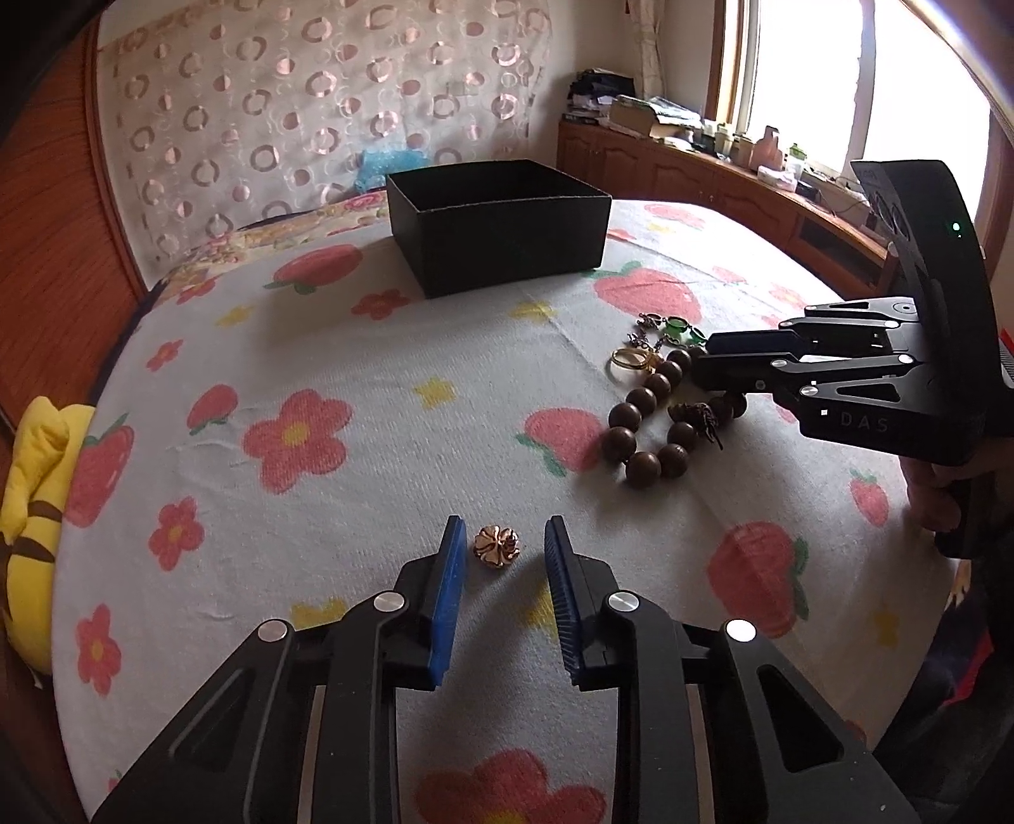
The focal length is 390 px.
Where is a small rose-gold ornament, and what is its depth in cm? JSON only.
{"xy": [496, 547], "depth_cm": 12.4}
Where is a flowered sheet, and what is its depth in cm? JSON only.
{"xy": [355, 355], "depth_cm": 19.0}
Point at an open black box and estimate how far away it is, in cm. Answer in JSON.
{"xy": [501, 222], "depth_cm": 20.2}
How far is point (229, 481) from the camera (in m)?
0.139
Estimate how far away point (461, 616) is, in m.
0.112
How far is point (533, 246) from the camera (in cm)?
22.3
